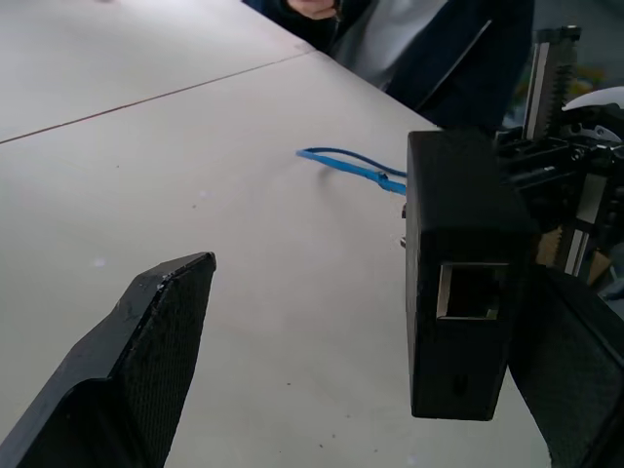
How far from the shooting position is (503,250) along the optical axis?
0.068m

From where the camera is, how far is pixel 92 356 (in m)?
0.060

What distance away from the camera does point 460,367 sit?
7.8cm

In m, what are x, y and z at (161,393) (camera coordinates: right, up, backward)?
(-0.027, -0.029, -0.069)

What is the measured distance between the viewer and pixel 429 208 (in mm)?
70

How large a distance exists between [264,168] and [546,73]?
0.243 m

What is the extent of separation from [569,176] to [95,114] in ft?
1.029

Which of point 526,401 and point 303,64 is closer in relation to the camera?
point 526,401

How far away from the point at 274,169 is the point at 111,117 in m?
0.135

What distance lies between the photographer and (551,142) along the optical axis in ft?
0.415

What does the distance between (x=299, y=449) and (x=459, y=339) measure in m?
0.132

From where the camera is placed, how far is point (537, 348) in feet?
0.235

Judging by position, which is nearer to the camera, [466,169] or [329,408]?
[466,169]

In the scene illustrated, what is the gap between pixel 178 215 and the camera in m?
0.254

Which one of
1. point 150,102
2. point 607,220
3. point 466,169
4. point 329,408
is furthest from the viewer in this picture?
point 150,102

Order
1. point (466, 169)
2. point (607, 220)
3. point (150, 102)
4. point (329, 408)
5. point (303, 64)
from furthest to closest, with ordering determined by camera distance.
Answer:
point (303, 64) → point (150, 102) → point (329, 408) → point (607, 220) → point (466, 169)

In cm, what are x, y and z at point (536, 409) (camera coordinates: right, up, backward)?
(4.3, -3.3, -7.2)

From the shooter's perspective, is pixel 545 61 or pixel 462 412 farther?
pixel 545 61

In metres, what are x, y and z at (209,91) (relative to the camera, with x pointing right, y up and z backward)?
(-0.107, 0.149, -0.400)

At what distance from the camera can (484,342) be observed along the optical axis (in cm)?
7.5

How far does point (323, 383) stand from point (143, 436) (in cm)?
15.3

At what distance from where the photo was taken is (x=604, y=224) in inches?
4.82

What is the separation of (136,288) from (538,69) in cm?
13.5
